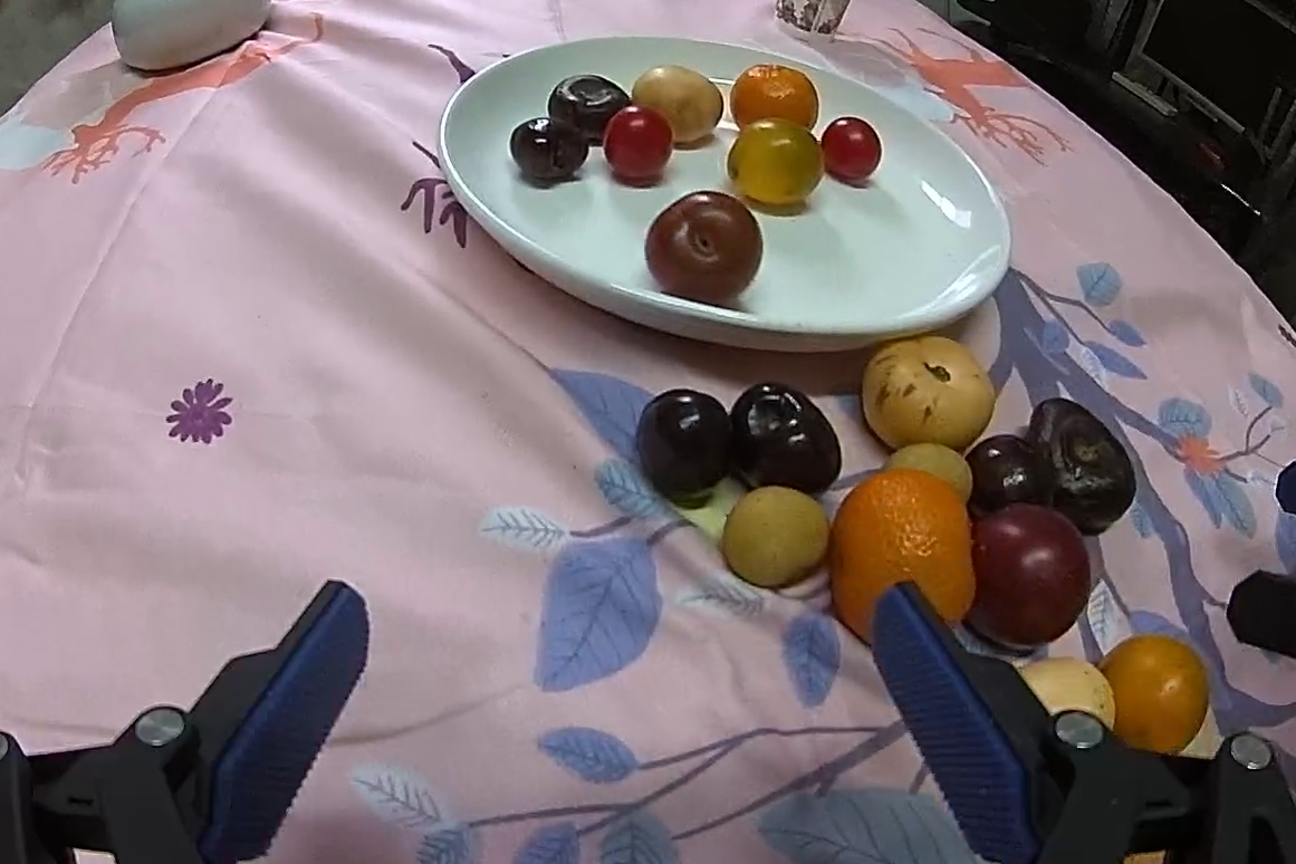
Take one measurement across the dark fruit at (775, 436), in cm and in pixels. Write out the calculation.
True size ≈ 3.1 cm
Opposite edges: (730, 429), (838, 446)
Size in the image = √((838 - 730)² + (446 - 429)²) = 109 px
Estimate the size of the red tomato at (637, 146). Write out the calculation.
True size ≈ 3.0 cm
Opposite edges: (603, 146), (672, 146)
Size in the image = 672 - 603 = 69 px
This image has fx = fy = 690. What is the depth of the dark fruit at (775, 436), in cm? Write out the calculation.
Distance from the camera = focal length × true size / size in the image = 690 × 3.1 / 109 = 19.6 cm
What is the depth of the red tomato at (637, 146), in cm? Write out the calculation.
Distance from the camera = focal length × true size / size in the image = 690 × 3.0 / 69 = 30.0 cm
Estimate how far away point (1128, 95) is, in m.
0.865
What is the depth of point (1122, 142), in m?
0.865
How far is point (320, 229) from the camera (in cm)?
26.3
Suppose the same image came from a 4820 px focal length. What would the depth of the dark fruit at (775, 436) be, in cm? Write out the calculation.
Distance from the camera = focal length × true size / size in the image = 4820 × 3.1 / 109 = 137.1 cm
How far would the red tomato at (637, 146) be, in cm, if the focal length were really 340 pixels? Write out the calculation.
Distance from the camera = focal length × true size / size in the image = 340 × 3.0 / 69 = 14.8 cm
